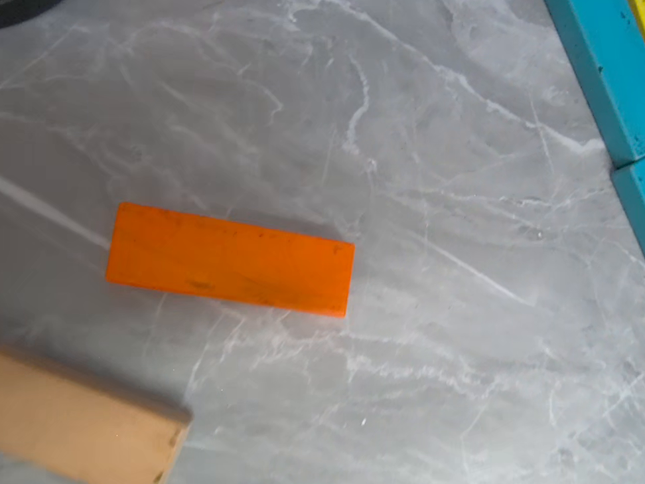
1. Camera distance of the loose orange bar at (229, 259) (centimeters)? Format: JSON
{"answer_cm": 17.9}
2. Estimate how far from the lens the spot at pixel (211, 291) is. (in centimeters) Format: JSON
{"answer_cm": 17.8}
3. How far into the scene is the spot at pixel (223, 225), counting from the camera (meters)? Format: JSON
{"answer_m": 0.181}
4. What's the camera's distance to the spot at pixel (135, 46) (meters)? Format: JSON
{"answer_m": 0.203}
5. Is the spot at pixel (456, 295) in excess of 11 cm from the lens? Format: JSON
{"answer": true}
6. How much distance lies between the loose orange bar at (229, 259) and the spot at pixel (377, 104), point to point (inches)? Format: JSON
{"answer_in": 3.6}
